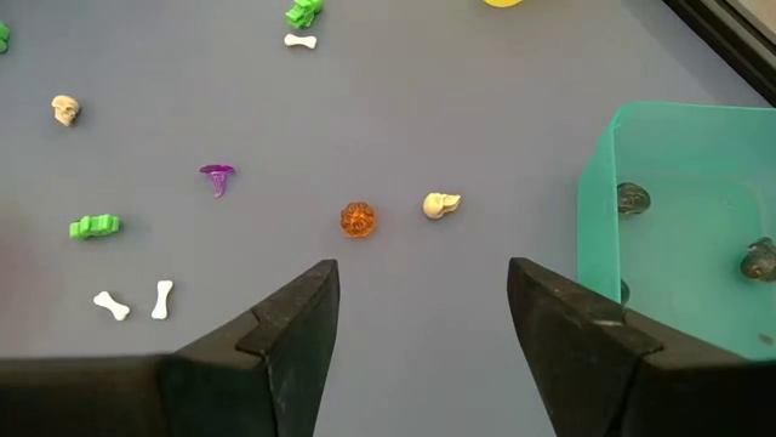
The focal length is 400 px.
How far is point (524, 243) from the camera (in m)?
0.253
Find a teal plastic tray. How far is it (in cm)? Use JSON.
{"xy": [679, 219], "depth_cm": 24.6}
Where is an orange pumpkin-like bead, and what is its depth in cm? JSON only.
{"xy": [357, 219], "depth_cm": 25.8}
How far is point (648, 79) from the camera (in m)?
0.280
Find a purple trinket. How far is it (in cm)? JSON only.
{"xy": [217, 179], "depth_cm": 28.3}
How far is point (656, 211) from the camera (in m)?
0.249
